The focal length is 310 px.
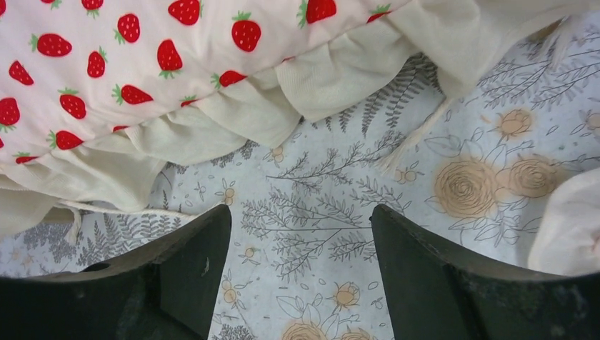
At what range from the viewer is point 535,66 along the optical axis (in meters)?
0.214

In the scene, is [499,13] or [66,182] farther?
[66,182]

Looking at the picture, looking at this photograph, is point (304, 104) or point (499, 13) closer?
point (499, 13)

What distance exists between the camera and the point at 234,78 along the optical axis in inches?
7.20

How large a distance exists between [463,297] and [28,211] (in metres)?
0.312

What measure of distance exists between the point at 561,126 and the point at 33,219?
1.317ft

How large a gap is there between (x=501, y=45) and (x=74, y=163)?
0.286m

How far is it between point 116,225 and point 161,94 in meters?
0.216

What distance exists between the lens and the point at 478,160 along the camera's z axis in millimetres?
217

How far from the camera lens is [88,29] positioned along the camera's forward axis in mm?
185

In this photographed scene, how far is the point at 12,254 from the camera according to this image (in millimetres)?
396

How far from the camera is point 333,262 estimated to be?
24.1cm

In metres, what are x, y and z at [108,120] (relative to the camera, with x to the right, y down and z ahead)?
(-0.124, -0.032, 0.200)

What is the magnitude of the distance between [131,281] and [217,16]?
14.0cm

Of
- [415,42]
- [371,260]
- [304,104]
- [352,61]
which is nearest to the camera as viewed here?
[415,42]

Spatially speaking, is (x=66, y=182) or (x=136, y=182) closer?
(x=66, y=182)

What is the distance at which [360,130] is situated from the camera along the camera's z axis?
253 mm

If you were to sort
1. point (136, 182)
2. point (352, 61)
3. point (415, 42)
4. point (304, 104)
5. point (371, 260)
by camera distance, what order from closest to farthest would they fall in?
point (415, 42) → point (352, 61) → point (304, 104) → point (371, 260) → point (136, 182)

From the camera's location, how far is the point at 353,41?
0.166 m

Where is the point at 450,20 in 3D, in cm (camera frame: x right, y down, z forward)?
(7.4, -7.4, 15.1)

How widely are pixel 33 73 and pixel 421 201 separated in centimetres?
26.8

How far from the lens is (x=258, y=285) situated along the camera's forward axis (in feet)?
0.858

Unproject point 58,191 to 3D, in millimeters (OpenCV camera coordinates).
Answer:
(-181, 16, 230)
